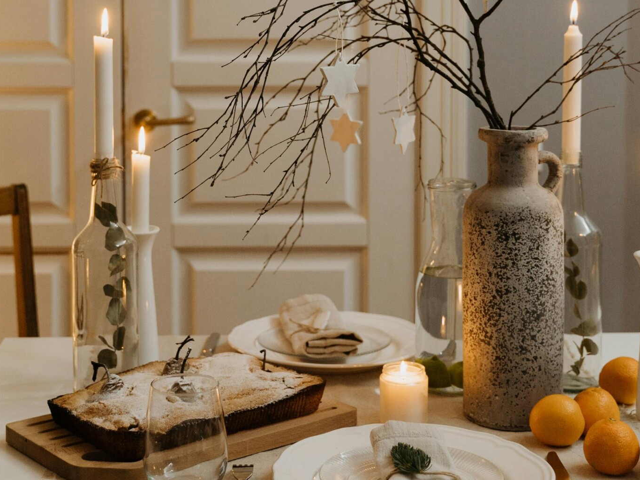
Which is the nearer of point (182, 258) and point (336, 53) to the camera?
point (336, 53)

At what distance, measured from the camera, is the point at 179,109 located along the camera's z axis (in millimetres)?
2231

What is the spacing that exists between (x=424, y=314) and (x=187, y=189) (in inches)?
51.1

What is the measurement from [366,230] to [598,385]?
4.08 ft

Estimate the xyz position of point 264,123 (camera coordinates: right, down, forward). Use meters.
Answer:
(-0.15, -0.32, 2.21)

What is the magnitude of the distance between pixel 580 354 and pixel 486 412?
21 cm

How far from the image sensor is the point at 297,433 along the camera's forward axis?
2.99ft

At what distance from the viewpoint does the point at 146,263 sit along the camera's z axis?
3.64 ft

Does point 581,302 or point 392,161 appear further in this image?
point 392,161

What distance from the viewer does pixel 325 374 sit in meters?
1.16

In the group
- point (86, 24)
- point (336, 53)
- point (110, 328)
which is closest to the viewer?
point (336, 53)

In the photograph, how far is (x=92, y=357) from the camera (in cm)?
103

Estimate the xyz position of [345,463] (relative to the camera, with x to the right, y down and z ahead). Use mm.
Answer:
(26, 224, 814)

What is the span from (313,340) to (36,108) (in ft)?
4.51

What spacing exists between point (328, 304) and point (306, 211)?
3.42 feet

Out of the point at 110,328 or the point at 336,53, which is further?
the point at 110,328

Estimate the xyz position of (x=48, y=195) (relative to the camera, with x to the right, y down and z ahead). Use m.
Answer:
(-0.74, -0.12, 2.21)

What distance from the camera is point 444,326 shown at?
1.10 metres

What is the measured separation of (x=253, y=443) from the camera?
0.87m

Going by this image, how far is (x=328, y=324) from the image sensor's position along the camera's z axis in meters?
1.20

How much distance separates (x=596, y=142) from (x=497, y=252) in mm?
1509

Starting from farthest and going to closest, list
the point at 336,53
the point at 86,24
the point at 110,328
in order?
the point at 86,24, the point at 110,328, the point at 336,53

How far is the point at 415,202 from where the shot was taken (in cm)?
226
